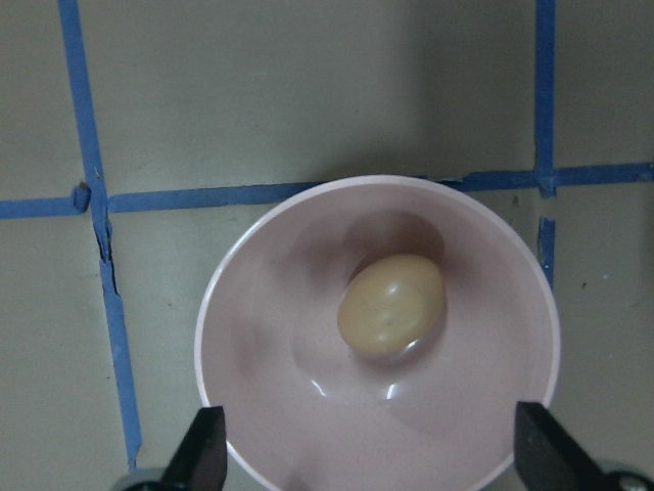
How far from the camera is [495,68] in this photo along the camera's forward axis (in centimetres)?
22.8

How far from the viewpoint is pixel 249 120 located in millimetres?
234

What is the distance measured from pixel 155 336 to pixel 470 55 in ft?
0.71

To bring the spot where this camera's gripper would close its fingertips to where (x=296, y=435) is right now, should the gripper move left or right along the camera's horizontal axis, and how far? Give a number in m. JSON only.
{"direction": "left", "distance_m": 0.029}

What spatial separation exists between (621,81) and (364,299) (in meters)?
0.16

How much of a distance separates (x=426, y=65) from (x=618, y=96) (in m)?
0.10

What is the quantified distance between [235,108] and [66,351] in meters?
0.16

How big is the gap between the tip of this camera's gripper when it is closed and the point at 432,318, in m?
0.07

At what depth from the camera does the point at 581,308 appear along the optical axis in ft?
0.82

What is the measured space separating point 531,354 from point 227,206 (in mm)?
162

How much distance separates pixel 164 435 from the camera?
0.27 m

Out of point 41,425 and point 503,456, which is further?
point 41,425

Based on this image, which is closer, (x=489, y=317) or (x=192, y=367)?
(x=489, y=317)

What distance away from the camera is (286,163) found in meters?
0.24

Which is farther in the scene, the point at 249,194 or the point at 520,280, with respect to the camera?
the point at 249,194

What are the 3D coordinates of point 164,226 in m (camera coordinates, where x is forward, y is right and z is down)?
(0.245, -0.087, -0.009)

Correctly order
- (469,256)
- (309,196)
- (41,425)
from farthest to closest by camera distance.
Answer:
1. (41,425)
2. (469,256)
3. (309,196)

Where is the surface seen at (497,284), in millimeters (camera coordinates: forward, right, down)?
(218, 76, 19)

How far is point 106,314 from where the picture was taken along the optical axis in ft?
0.83

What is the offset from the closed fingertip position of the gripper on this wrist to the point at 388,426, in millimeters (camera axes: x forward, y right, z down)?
(85, 18, 36)

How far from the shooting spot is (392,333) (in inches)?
8.57

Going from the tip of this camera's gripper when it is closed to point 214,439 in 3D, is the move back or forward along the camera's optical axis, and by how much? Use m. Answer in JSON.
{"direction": "back", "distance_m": 0.027}

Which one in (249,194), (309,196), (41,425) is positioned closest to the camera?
(309,196)

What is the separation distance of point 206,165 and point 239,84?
4.3 cm

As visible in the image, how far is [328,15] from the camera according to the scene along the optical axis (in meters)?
0.23

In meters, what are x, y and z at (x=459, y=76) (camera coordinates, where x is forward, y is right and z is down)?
(0.229, 0.062, -0.082)

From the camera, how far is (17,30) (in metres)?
0.23
